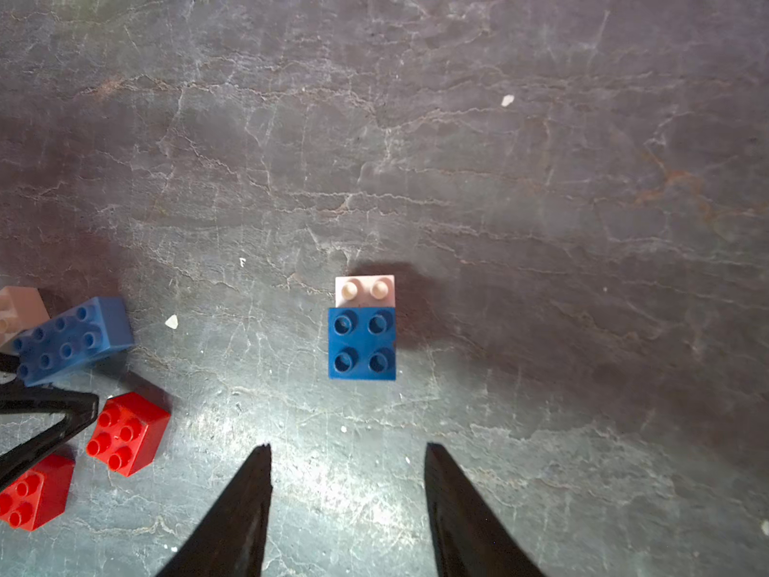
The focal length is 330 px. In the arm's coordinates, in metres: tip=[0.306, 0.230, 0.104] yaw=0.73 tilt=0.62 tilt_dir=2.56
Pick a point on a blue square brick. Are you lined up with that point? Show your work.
Blue square brick: at (87, 333)
Going straight down, the gripper lands at: (374, 399)
Error right in the image: about -0.171 m
Error up in the image: about 0.034 m
Image right, in the arm's axes = (cos(yaw), sin(yaw)) = (cos(0.73), sin(0.73)) = (0.745, 0.667)
Image up, in the arm's axes = (-sin(yaw), cos(yaw)) = (-0.667, 0.745)
Move = error right * image right + error up * image up = -0.171 * (0.745, 0.667) + 0.034 * (-0.667, 0.745) = (-0.150, -0.089) m
Goal = tip + move = (0.306, 0.230) + (-0.150, -0.089) = (0.156, 0.141) m
Length of the move = sqrt((-0.150)^2 + (-0.089)^2) = 0.174 m
Lined up (within 0.02 m)? 0.174 >= 0.02, so no
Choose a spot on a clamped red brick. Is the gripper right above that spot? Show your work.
Clamped red brick: at (122, 445)
Going straight down, the gripper lands at: (374, 399)
Error right in the image: about -0.144 m
Error up in the image: about -0.026 m
Image right, in the arm's axes = (cos(yaw), sin(yaw)) = (cos(0.73), sin(0.73)) = (0.745, 0.667)
Image up, in the arm's axes = (-sin(yaw), cos(yaw)) = (-0.667, 0.745)
Move = error right * image right + error up * image up = -0.144 * (0.745, 0.667) + (-0.026) * (-0.667, 0.745) = (-0.090, -0.115) m
Goal = tip + move = (0.306, 0.230) + (-0.090, -0.115) = (0.216, 0.115) m
Length of the move = sqrt((-0.090)^2 + (-0.115)^2) = 0.146 m
Lined up (within 0.02 m)? 0.146 >= 0.02, so no
